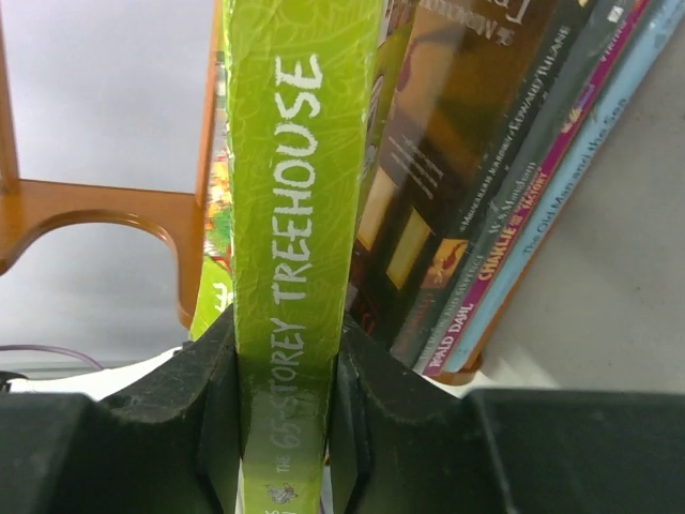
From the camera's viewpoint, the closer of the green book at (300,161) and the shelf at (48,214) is the green book.
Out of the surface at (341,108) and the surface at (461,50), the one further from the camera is the surface at (461,50).
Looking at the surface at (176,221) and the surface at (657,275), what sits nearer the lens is the surface at (657,275).
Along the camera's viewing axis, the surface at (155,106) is 0.57 m out.
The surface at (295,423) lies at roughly 0.11 m from the camera.
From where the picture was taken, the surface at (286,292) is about 0.09 m away.
